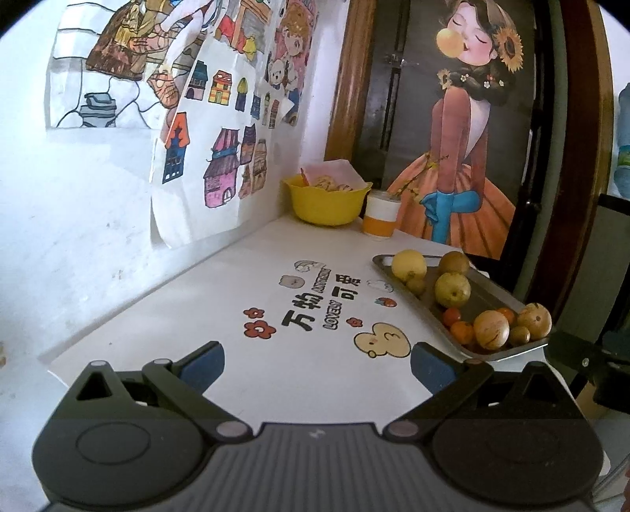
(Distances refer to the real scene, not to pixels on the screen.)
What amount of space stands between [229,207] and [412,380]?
1.116 ft

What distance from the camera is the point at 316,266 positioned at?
45.4cm

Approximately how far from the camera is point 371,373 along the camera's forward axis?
23.9 cm

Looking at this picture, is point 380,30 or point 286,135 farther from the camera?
point 380,30

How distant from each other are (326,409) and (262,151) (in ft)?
1.50

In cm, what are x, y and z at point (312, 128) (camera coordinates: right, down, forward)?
(-1.4, -40.7, 74.9)

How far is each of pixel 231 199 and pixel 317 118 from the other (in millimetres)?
475

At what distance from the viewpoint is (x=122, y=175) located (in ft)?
0.69

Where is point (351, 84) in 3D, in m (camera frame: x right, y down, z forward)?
(0.092, -0.519, 0.674)

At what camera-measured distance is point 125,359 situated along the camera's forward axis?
0.19m

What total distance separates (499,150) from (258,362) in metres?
1.16

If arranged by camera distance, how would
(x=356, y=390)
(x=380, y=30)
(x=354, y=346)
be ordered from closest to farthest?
1. (x=356, y=390)
2. (x=354, y=346)
3. (x=380, y=30)

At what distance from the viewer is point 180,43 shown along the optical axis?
0.674 ft

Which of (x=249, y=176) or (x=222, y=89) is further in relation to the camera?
(x=249, y=176)

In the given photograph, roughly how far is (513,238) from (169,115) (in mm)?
1265

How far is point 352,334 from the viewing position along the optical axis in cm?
29.3

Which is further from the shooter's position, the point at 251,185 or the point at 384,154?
the point at 384,154

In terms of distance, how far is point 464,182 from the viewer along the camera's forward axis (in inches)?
37.94

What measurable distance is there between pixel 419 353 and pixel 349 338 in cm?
16.1

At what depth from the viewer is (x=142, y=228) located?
0.850 ft

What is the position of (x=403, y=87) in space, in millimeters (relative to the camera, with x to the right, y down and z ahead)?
(304, -658, 844)

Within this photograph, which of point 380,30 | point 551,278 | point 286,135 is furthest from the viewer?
point 551,278

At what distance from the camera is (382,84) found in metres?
0.85
